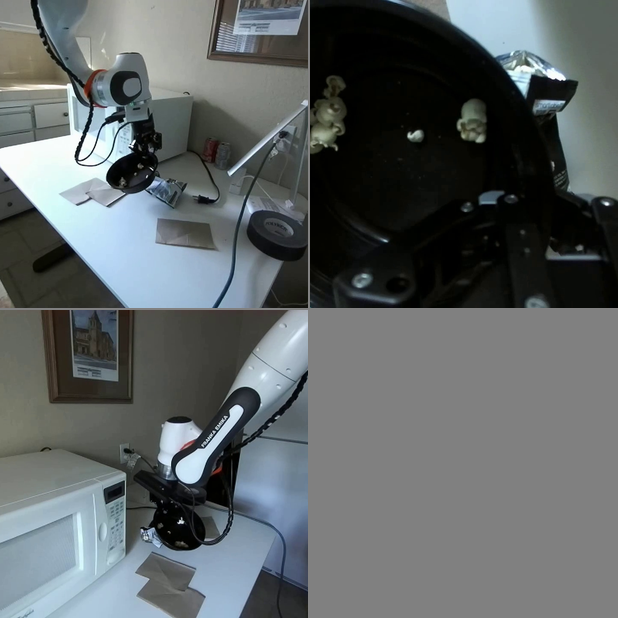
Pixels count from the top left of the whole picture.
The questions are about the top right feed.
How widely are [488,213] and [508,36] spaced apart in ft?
0.61

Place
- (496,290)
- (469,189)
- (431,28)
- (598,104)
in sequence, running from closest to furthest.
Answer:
1. (496,290)
2. (431,28)
3. (469,189)
4. (598,104)

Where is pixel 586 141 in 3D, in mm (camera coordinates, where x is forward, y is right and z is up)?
(336, 130, 13)

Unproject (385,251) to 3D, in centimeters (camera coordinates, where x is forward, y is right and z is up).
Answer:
(9.9, -2.5, -3.1)

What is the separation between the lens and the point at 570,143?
0.33m

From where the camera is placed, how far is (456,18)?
9.77 inches

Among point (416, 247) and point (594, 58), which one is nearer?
point (416, 247)

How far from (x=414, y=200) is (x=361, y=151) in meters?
0.05

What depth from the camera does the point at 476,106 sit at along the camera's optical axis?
159 millimetres

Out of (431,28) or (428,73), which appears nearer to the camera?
(431,28)

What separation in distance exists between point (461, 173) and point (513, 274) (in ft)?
0.35

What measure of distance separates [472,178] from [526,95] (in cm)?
7.2

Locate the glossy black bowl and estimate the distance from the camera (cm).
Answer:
(387, 184), 20.0 cm

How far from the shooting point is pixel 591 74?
301 millimetres

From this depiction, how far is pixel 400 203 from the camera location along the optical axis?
0.20m

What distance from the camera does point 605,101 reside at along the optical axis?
31.9 cm

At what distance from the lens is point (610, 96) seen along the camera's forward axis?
318 mm

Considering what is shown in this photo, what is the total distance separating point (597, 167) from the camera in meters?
0.36
